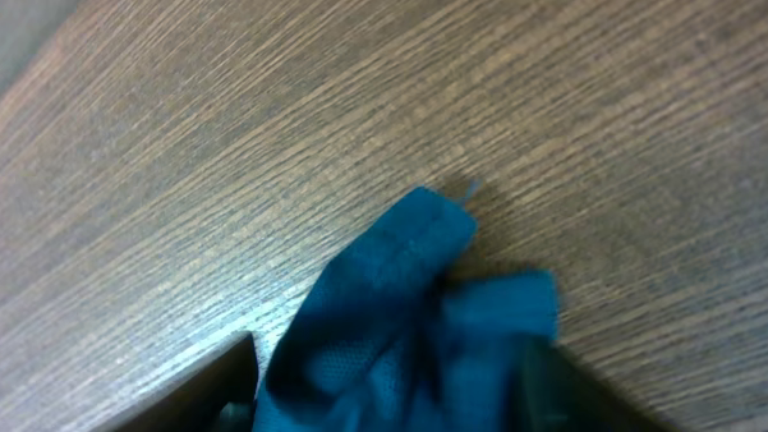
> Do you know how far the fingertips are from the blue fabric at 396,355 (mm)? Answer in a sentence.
Measured at the fingertips, my distance to the blue fabric at 396,355 is 11 millimeters.
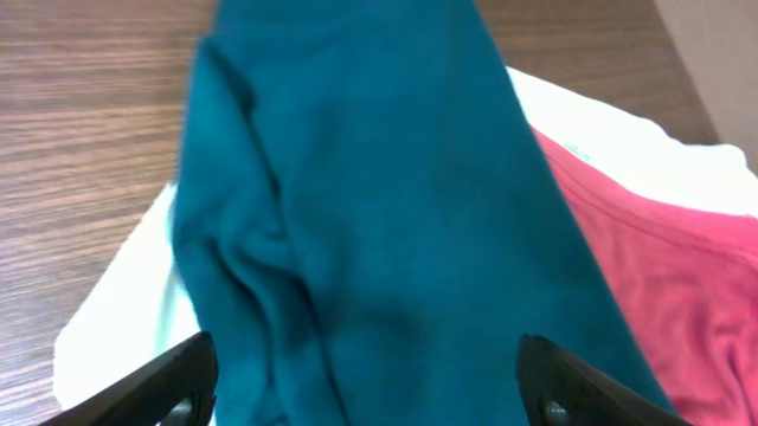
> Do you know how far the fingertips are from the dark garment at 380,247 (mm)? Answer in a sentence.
Measured at the fingertips, my distance to the dark garment at 380,247 is 67 millimeters.
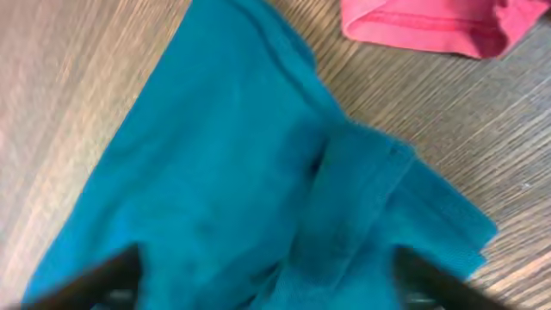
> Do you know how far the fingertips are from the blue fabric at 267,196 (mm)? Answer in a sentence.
Measured at the fingertips, my distance to the blue fabric at 267,196 is 64 millimeters.
